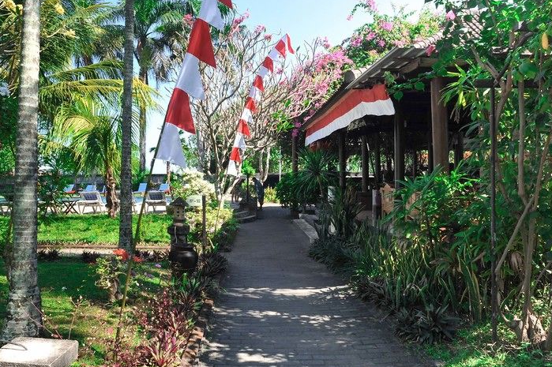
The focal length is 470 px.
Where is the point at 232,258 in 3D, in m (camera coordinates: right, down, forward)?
(-0.97, 1.66, 10.30)

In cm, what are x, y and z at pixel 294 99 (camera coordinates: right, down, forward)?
(65, -307, 1712)

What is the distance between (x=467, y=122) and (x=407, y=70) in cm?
515

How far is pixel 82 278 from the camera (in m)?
7.61

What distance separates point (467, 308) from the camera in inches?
209

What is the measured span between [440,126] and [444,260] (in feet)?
6.47

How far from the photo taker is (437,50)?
517 cm

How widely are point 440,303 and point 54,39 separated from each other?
35.1 ft

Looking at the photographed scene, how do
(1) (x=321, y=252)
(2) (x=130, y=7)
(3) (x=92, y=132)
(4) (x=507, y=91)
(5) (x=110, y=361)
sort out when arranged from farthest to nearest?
(3) (x=92, y=132) → (1) (x=321, y=252) → (2) (x=130, y=7) → (4) (x=507, y=91) → (5) (x=110, y=361)

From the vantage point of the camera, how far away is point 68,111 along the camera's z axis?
13472 millimetres

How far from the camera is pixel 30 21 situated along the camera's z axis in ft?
14.6

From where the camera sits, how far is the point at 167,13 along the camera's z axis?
25.4m

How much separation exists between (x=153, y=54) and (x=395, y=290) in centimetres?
2376

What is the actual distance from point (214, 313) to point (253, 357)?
157 centimetres

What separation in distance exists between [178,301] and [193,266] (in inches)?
57.2

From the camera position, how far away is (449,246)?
5609mm

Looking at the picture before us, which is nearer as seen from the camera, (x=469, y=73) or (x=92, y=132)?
(x=469, y=73)

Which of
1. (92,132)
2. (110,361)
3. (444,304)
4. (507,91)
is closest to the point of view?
(110,361)

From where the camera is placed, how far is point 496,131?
187 inches

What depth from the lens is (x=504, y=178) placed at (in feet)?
15.1

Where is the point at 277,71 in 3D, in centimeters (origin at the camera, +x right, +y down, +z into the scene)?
(4, -383, 1589)
